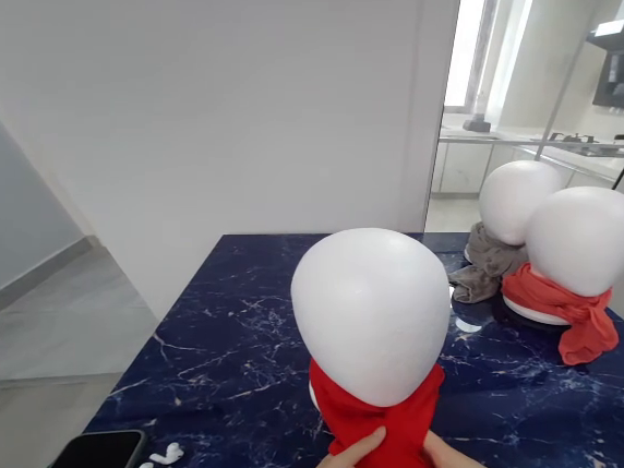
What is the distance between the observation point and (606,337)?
37.6 cm

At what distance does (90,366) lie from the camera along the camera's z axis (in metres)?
1.757

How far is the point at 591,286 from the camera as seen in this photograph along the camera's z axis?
1.369ft

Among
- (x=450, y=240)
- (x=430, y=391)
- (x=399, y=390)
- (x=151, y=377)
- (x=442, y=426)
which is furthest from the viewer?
(x=450, y=240)

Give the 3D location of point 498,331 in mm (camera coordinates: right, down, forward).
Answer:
(306, 210, 484)

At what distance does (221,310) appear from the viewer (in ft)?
2.075

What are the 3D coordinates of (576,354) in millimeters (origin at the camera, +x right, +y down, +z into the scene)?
(398, 237, 406)

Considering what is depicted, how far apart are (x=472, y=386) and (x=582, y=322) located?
0.806 ft

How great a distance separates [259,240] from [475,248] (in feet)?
1.725

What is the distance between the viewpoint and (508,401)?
1.162ft

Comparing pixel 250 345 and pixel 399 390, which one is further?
pixel 250 345

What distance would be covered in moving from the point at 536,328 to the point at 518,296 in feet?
0.259

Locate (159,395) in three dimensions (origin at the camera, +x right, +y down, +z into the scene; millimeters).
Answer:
(-197, 281, 460)

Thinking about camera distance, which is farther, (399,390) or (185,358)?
(185,358)

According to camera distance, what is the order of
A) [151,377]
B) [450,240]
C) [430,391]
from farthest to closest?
1. [450,240]
2. [151,377]
3. [430,391]

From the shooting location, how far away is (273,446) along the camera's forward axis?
1.165 ft

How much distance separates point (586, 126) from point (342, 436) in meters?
3.025

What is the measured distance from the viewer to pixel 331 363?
0.289m

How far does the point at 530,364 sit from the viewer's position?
40.7 cm

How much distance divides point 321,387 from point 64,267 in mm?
2377

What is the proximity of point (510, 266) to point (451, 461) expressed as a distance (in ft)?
1.691

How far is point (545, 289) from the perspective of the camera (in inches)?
18.41
